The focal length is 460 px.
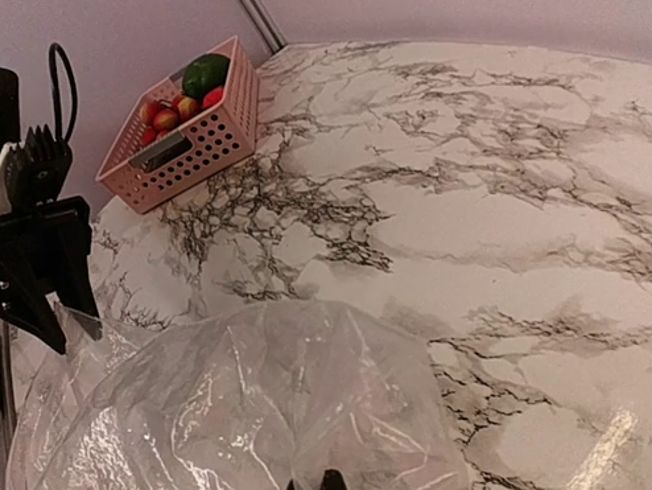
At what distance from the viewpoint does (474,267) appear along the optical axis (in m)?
0.30

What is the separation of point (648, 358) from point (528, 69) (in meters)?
0.33

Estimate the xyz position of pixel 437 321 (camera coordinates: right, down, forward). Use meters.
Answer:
(0.071, 0.048, 0.282)

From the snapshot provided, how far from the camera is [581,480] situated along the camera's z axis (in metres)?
0.18

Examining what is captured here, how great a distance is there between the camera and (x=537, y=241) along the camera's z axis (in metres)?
0.29

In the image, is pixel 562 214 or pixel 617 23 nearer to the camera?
pixel 562 214

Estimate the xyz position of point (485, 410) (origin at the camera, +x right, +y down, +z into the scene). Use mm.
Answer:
(88, 89, 229)

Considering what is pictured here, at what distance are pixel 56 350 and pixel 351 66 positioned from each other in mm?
518

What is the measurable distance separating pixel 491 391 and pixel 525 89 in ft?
0.99

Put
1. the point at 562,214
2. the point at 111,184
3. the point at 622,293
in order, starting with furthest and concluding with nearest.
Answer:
the point at 111,184
the point at 562,214
the point at 622,293

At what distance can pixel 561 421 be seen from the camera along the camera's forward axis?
20.4cm

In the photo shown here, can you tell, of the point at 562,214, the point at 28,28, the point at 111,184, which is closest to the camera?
the point at 562,214

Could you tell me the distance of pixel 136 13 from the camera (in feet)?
2.29

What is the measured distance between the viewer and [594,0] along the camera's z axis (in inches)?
14.33

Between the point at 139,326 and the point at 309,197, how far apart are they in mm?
213

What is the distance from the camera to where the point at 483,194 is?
33.6 centimetres

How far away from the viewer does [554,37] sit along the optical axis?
43.4cm

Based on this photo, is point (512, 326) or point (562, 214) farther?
point (562, 214)

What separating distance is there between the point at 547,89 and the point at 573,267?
0.700ft

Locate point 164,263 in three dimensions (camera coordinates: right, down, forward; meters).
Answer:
(-0.178, 0.020, 0.481)

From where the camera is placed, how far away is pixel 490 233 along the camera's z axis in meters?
0.31

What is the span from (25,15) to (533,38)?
29.78 inches

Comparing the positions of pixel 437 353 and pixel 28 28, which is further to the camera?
pixel 28 28
